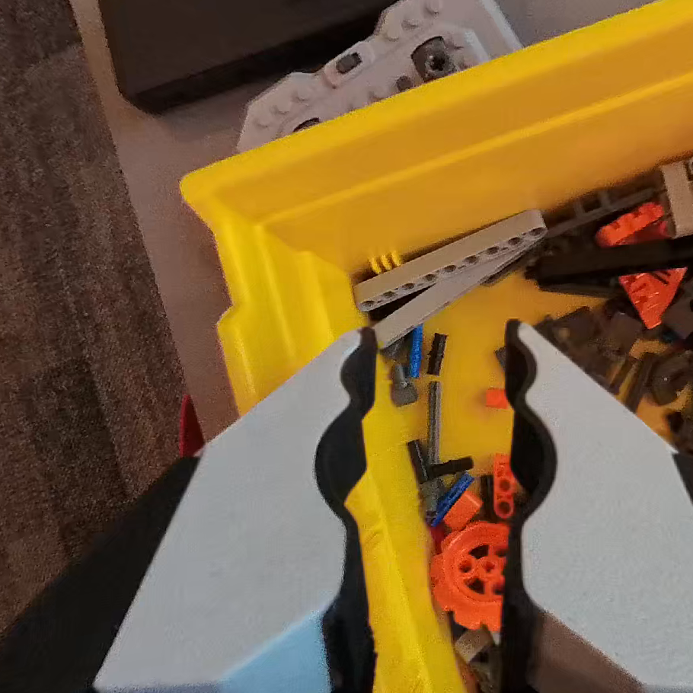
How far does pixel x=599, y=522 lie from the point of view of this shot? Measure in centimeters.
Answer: Pixel x=599, y=522 sits about 7.6 centimetres away.
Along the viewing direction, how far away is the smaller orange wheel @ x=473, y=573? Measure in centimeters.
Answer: Maybe 20.1 centimetres.
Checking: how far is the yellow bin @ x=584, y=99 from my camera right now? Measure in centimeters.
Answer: Approximately 14.6 centimetres.
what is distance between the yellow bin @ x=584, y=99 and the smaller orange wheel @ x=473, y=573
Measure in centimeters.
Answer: I get 15.0 centimetres.
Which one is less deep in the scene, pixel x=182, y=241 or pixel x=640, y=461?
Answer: Pixel x=640, y=461 is nearer the lens.
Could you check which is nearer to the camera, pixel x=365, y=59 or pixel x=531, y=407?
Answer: Looks like pixel x=531, y=407.
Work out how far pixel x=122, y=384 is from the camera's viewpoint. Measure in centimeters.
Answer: The camera is 110.1 centimetres from pixel x=122, y=384.
